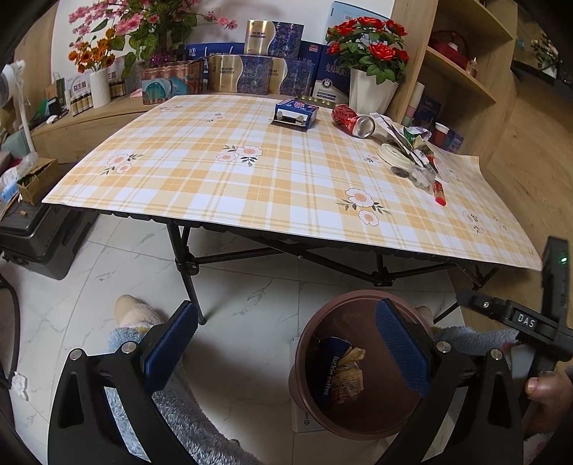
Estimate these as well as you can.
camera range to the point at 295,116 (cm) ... 40.6
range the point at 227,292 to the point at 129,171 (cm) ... 52.5
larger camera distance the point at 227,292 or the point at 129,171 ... point at 227,292
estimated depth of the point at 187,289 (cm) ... 44.2
